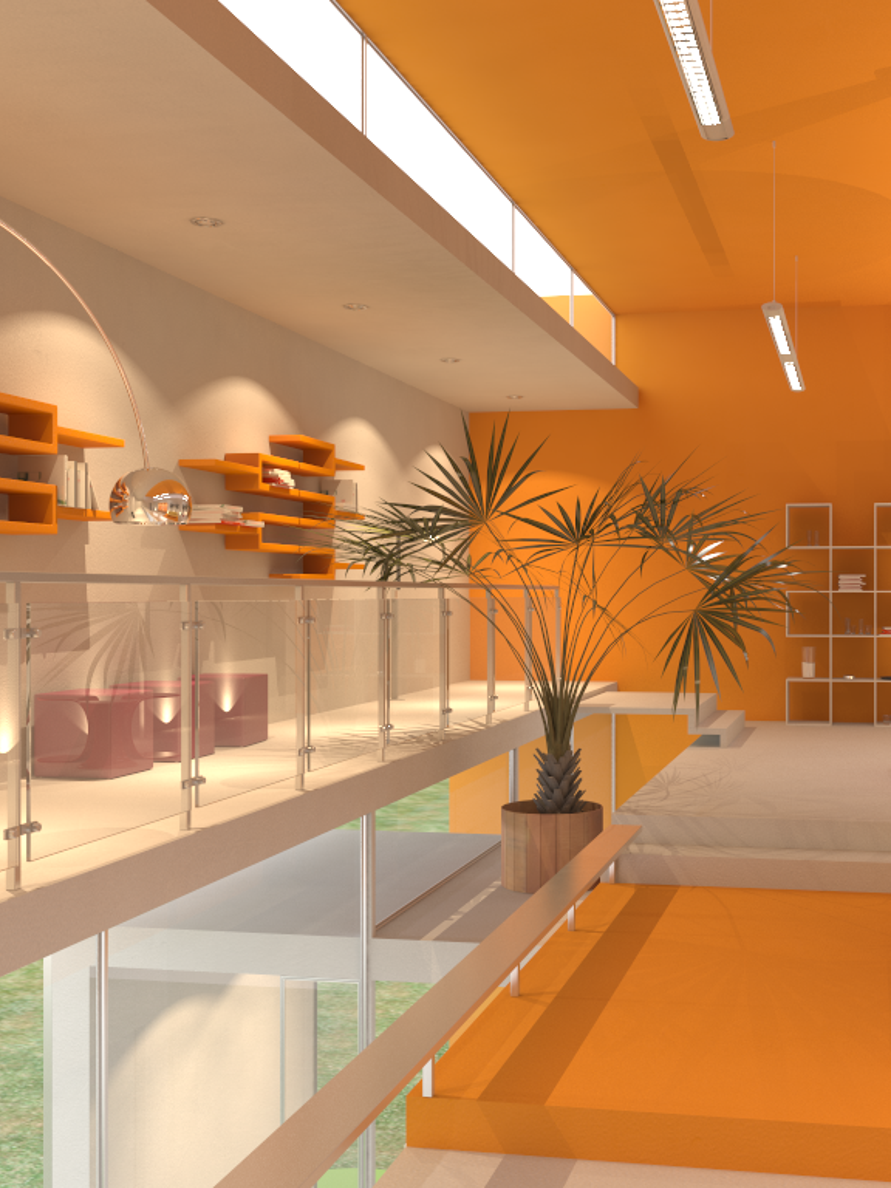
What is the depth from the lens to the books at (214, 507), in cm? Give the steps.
Opposite edges: (193, 508), (242, 508)
True span across the view ≈ 28.2 cm
Span in the image = 242 - 193 = 49 px
Focal length ≈ 1370 px
Depth = focal length * true span / span in the image = 1370 * 28.2 / 49 = 788.4 cm
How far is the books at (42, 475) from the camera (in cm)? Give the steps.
Opposite edges: (18, 476), (72, 476)
True span across the view ≈ 24.5 cm
Span in the image = 72 - 18 = 54 px
Depth = focal length * true span / span in the image = 1370 * 24.5 / 54 = 621.6 cm
